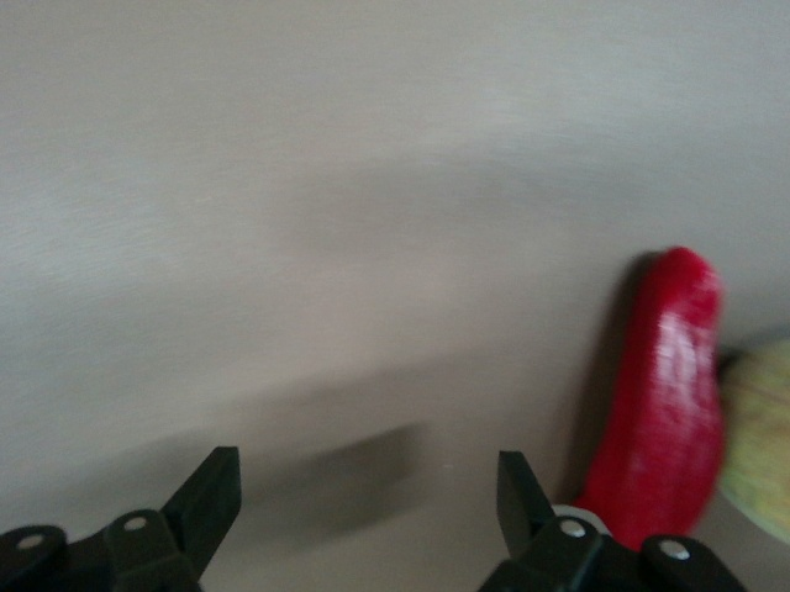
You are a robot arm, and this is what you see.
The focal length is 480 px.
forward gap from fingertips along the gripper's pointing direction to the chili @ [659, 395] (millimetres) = 14
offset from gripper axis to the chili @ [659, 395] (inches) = right: 4 / up: 1
